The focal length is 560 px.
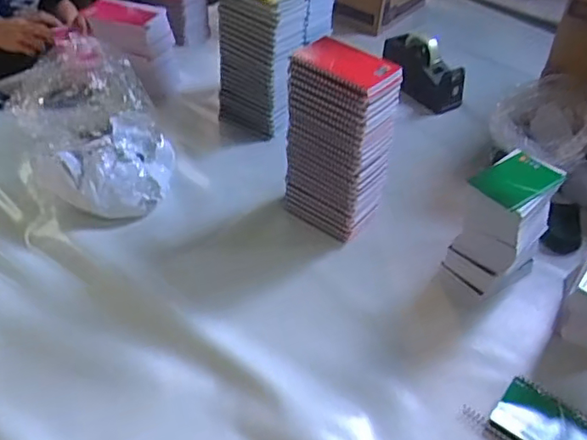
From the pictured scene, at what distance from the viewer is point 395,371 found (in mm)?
727

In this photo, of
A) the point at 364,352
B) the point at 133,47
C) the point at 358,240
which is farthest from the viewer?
the point at 133,47

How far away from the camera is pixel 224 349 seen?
0.736 meters

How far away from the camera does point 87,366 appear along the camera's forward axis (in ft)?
2.361

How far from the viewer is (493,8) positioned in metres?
1.624

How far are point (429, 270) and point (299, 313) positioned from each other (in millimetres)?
210

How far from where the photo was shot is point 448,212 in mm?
807

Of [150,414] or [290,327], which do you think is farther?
[290,327]

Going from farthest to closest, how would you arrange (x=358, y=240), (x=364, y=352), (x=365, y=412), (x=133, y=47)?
(x=133, y=47)
(x=358, y=240)
(x=364, y=352)
(x=365, y=412)

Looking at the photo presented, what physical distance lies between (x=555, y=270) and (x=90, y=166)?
0.732m

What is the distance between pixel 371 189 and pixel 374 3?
0.693 meters

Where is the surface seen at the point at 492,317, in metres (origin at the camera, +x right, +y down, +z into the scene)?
(0.279, 0.137, 0.777)

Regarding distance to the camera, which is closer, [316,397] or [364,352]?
[316,397]

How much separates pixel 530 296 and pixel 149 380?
1.761 ft

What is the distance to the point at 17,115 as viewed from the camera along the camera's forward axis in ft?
3.041

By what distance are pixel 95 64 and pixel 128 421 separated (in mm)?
561

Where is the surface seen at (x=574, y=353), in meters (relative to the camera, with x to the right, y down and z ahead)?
(0.381, 0.181, 0.744)

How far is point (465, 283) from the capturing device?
79.8cm

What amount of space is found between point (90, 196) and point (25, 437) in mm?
346

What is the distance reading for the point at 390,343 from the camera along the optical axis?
0.769 metres

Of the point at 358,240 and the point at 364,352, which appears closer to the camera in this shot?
the point at 364,352

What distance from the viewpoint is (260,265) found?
851mm

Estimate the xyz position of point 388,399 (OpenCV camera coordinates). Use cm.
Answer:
(11.8, 22.2, 68.9)
